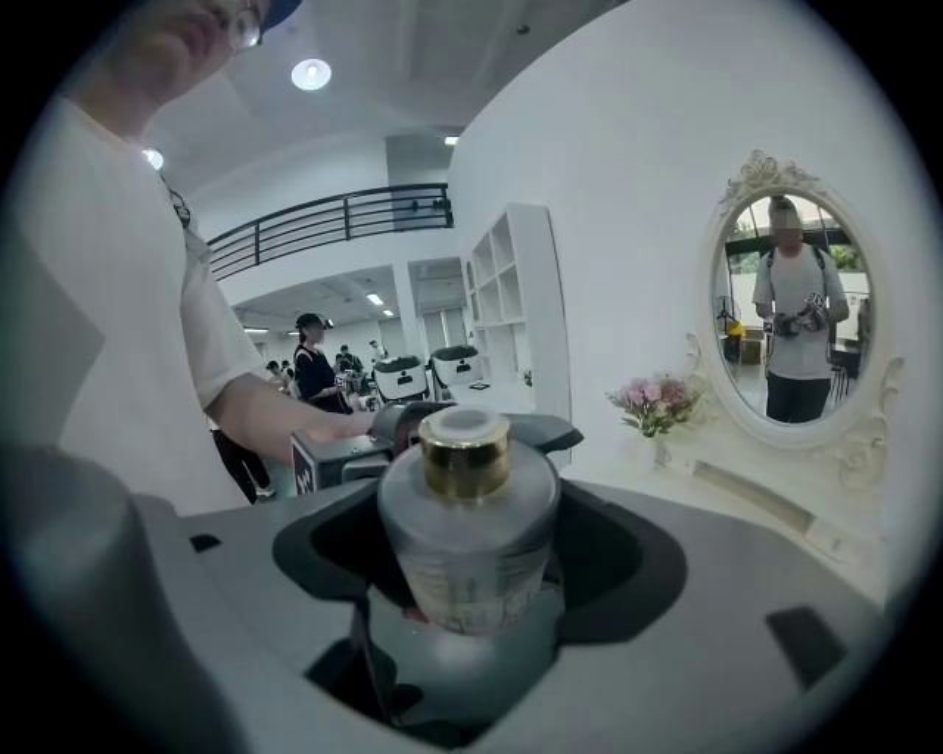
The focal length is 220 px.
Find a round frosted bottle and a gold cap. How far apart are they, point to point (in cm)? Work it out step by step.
Round frosted bottle: pixel (469, 545), depth ≈ 5.3 cm
Gold cap: pixel (466, 449), depth ≈ 5.9 cm
Difference across the image ≈ 2.7 cm
Depth difference = 5.9 − 5.3 = 0.6 cm
Straight-line distance = √(difference across the image² + depth difference²) = √(2.7² + 0.6²) = 2.8 cm
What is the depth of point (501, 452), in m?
0.064
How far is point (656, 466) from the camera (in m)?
0.544
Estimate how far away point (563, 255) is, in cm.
102.6
